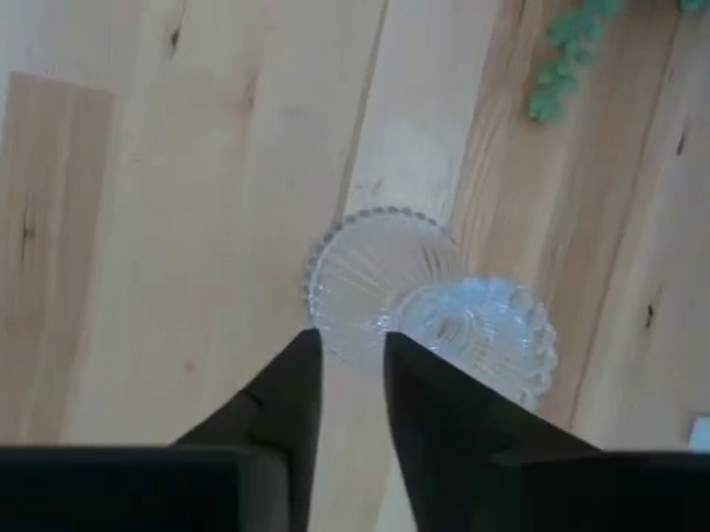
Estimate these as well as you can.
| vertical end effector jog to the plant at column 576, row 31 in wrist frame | 0.08 m up |
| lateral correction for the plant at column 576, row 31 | right |
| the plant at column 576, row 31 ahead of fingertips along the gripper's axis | 0.11 m |
